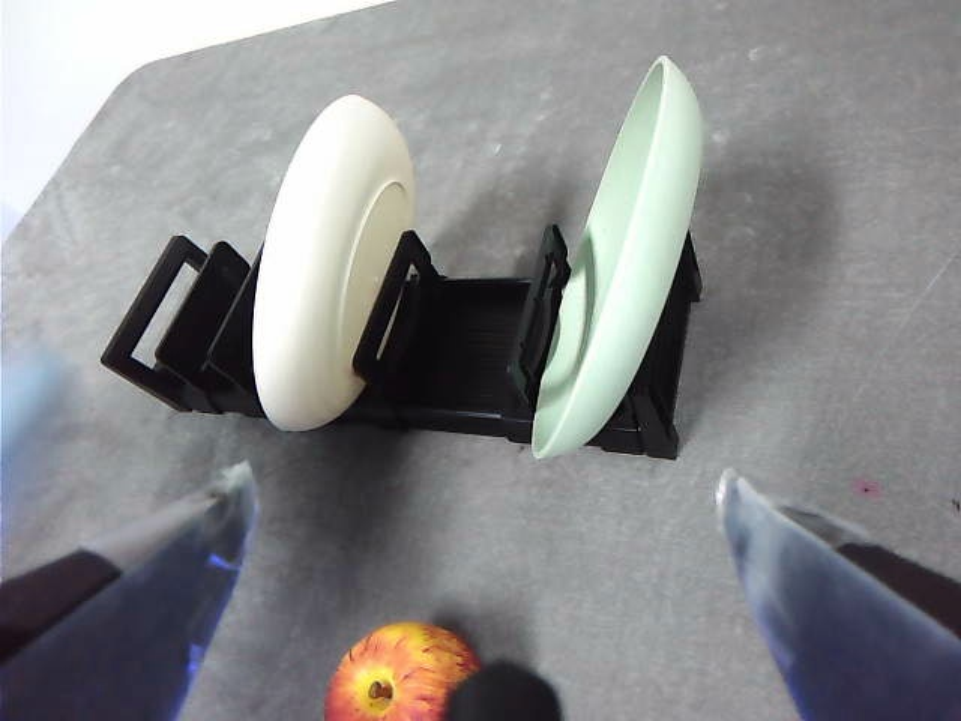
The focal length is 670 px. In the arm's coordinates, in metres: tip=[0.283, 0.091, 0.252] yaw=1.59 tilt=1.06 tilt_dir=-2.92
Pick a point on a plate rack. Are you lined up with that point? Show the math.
Plate rack: at (452, 353)
Spot straight below the gripper: (664, 714)
Gap right in the image ≈ -0.109 m
Gap up in the image ≈ 0.226 m
Image right, in the arm's axes = (cos(yaw), sin(yaw)) = (cos(1.59), sin(1.59)) = (-0.019, 1.000)
Image up, in the arm's axes = (-sin(yaw), cos(yaw)) = (-1.000, -0.019)
Move = gap right × image right + gap up × image up = -0.109 × (-0.019, 1.000) + 0.226 × (-1.000, -0.019) = (-0.224, -0.113) m
Target = tip + move = (0.283, 0.091) + (-0.224, -0.113) = (0.059, -0.022) m
Length of the move = √((-0.224)² + (-0.113)²) = 0.251 m
Lined up (within 0.02 m)? 0.251 ≥ 0.02, so no
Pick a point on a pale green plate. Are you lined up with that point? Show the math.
Pale green plate: at (631, 248)
Spot straight below the gripper: (664, 714)
Gap right in the image ≈ 0.031 m (measured in the arm's xy plane; from this camera angle, the point appears left of the landing spot)
Gap up in the image ≈ 0.121 m
Image right, in the arm's axes = (cos(yaw), sin(yaw)) = (cos(1.59), sin(1.59)) = (-0.019, 1.000)
Image up, in the arm's axes = (-sin(yaw), cos(yaw)) = (-1.000, -0.019)
Move = gap right × image right + gap up × image up = 0.031 × (-0.019, 1.000) + 0.121 × (-1.000, -0.019) = (-0.122, 0.029) m
Target = tip + move = (0.283, 0.091) + (-0.122, 0.029) = (0.161, 0.120) m
Length of the move = √((-0.122)² + 0.029²) = 0.125 m
Lined up (within 0.02 m)? 0.125 ≥ 0.02, so no
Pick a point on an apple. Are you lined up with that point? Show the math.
Apple: at (403, 670)
Spot straight below the gripper: (664, 714)
Gap right in the image ≈ -0.104 m
Gap up in the image ≈ 0.012 m
Image right, in the arm's axes = (cos(yaw), sin(yaw)) = (cos(1.59), sin(1.59)) = (-0.019, 1.000)
Image up, in the arm's axes = (-sin(yaw), cos(yaw)) = (-1.000, -0.019)
Move = gap right × image right + gap up × image up = -0.104 × (-0.019, 1.000) + 0.012 × (-1.000, -0.019) = (-0.010, -0.104) m
Target = tip + move = (0.283, 0.091) + (-0.010, -0.104) = (0.273, -0.013) m
Length of the move = √((-0.010)² + (-0.104)²) = 0.104 m
Lined up (within 0.02 m)? 0.104 ≥ 0.02, so no
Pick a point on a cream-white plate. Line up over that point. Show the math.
Cream-white plate: at (332, 277)
Spot straight below the gripper: (664, 714)
Gap right in the image ≈ -0.113 m
Gap up in the image ≈ 0.170 m
Image right, in the arm's axes = (cos(yaw), sin(yaw)) = (cos(1.59), sin(1.59)) = (-0.019, 1.000)
Image up, in the arm's axes = (-sin(yaw), cos(yaw)) = (-1.000, -0.019)
Move = gap right × image right + gap up × image up = -0.113 × (-0.019, 1.000) + 0.170 × (-1.000, -0.019) = (-0.168, -0.116) m
Target = tip + move = (0.283, 0.091) + (-0.168, -0.116) = (0.115, -0.025) m
Length of the move = √((-0.168)² + (-0.116)²) = 0.204 m
Lined up before moving (within 0.02 m)? 0.204 ≥ 0.02, so no
